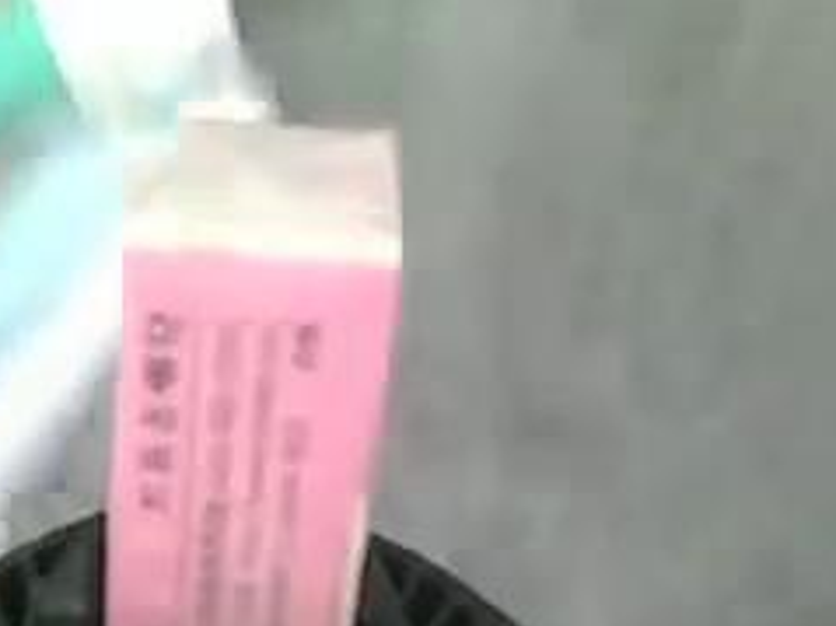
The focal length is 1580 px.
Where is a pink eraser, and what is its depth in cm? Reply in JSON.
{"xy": [264, 229], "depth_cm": 10.4}
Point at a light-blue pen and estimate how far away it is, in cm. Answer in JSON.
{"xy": [5, 271], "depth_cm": 20.6}
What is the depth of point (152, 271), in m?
0.104
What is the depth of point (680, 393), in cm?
21.7
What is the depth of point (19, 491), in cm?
21.2
